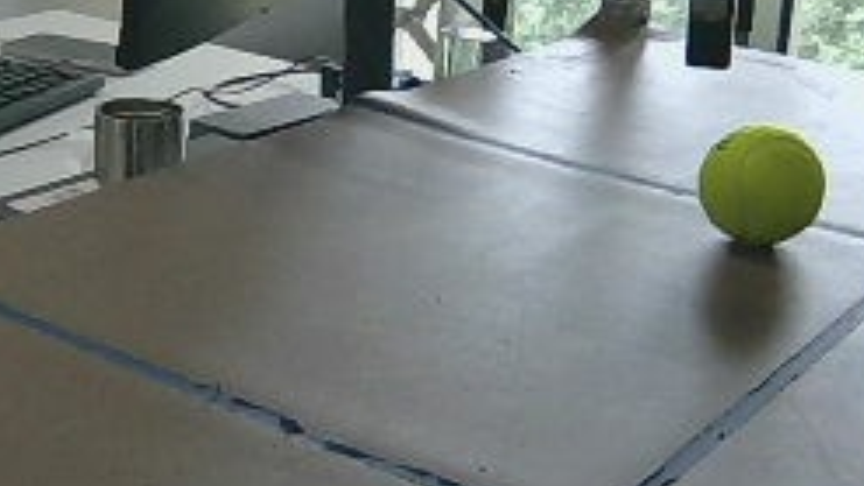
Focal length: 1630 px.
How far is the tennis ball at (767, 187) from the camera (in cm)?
86.8
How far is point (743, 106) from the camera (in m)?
1.20
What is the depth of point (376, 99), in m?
1.16
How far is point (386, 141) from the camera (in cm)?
106.3
